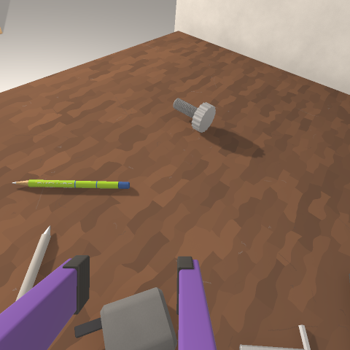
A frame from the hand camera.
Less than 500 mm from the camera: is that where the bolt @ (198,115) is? yes
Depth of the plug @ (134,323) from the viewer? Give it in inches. 6.5
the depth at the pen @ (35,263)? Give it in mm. 199
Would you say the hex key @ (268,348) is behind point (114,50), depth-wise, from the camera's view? no
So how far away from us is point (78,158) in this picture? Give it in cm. 29.0
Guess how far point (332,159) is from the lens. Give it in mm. 328
